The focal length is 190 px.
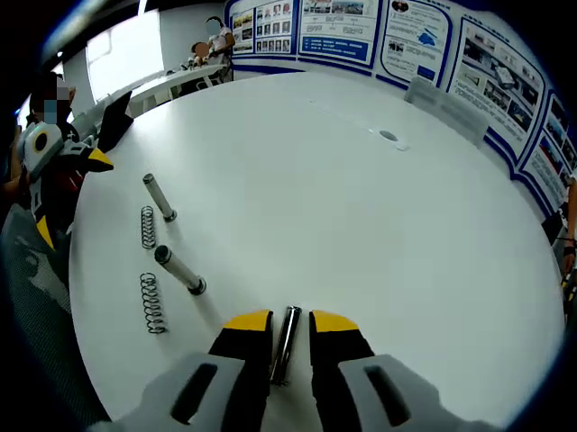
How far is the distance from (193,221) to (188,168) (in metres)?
0.101

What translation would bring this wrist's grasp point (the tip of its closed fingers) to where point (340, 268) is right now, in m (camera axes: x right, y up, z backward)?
(0.037, 0.023, -0.028)

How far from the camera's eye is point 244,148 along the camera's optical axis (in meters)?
0.258

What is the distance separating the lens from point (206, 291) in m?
0.135

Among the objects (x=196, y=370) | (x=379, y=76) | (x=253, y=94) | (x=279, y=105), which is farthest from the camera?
(x=379, y=76)

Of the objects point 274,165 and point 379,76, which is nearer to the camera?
point 274,165

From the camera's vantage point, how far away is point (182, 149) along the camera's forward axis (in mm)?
263

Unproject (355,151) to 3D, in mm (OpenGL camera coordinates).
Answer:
(98, 109, -269)

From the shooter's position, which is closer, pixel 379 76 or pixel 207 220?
pixel 207 220

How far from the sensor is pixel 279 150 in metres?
0.257

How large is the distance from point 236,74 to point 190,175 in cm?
435.7

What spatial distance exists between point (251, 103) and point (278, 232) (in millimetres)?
389

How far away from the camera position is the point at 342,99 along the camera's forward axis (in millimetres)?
463

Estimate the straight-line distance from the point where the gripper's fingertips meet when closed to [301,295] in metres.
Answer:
0.015

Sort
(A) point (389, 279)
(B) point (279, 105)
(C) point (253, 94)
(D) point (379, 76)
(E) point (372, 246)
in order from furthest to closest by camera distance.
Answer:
(D) point (379, 76)
(C) point (253, 94)
(B) point (279, 105)
(E) point (372, 246)
(A) point (389, 279)

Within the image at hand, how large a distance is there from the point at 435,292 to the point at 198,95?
0.770 m

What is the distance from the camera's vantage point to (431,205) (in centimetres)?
20.9

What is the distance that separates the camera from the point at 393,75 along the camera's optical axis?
1.302 metres

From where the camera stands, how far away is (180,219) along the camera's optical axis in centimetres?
17.7

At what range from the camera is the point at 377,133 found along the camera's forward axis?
324mm

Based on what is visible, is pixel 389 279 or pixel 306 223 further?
pixel 306 223

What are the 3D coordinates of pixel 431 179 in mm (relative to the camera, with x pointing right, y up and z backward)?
(230, 71, -248)

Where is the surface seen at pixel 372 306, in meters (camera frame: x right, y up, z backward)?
(0.065, -0.068, -0.133)

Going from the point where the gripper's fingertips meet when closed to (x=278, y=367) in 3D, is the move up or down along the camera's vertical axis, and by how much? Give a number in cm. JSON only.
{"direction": "down", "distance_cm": 3.6}

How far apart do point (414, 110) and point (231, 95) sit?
68.2 cm

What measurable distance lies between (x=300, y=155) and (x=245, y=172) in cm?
8.0

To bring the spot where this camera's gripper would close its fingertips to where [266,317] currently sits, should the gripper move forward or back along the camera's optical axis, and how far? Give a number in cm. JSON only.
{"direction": "back", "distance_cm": 2.9}
